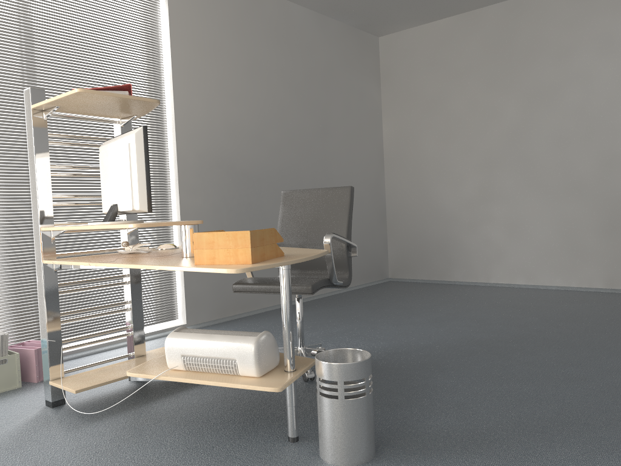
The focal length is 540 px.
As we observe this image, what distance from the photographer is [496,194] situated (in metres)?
5.78

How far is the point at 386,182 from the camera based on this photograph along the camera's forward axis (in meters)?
6.64

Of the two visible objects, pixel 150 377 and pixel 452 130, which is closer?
pixel 150 377

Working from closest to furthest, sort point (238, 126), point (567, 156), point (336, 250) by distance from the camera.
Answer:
point (336, 250)
point (238, 126)
point (567, 156)

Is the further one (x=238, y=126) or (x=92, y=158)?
(x=238, y=126)

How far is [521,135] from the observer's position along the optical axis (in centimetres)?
558

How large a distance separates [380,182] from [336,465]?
4.95 m

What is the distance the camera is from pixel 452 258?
6.15 m

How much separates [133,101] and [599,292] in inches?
181

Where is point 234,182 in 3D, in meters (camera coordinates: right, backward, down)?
(-0.67, -4.74, -0.45)

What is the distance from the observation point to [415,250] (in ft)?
21.1

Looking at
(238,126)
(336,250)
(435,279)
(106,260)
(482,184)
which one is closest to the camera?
(106,260)

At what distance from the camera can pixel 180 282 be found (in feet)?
14.2

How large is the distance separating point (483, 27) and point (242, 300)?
385cm

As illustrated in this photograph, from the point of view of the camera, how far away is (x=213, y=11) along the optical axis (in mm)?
4568

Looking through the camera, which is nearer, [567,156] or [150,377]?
[150,377]

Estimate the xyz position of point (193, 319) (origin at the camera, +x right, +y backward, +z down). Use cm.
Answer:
(-95, -437, 70)

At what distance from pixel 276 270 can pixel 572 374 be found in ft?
9.56

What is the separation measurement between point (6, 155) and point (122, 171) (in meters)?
1.45

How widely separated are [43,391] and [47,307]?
593 mm

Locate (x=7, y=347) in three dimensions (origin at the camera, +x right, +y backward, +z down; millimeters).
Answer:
(-1676, -2975, 632)

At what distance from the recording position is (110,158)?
251 cm

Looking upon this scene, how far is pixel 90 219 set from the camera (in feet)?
12.4
